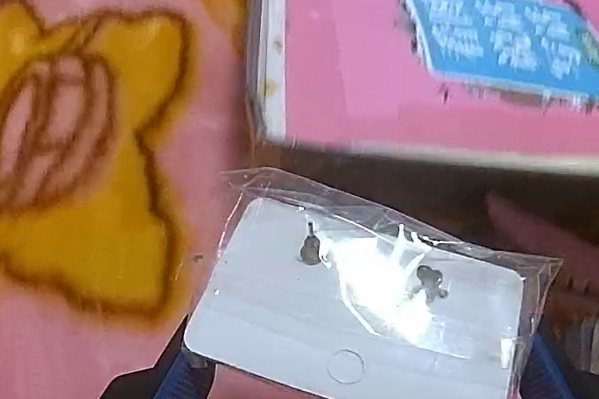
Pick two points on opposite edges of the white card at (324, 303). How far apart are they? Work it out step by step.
Real size ≈ 6.1 cm
Edges: (212, 270), (514, 359)
Apparent size = sqrt((514 - 212)^2 + (359 - 270)^2) = 315 px
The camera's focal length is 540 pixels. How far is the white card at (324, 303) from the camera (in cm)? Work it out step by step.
Distance from the camera = focal length * real size / apparent size = 540 * 6.1 / 315 = 10.5 cm
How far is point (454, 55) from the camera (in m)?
0.26
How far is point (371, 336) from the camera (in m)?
0.10
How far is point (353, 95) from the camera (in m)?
0.23
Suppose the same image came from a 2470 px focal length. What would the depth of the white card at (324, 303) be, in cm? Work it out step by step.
Distance from the camera = focal length * real size / apparent size = 2470 * 6.1 / 315 = 47.8 cm
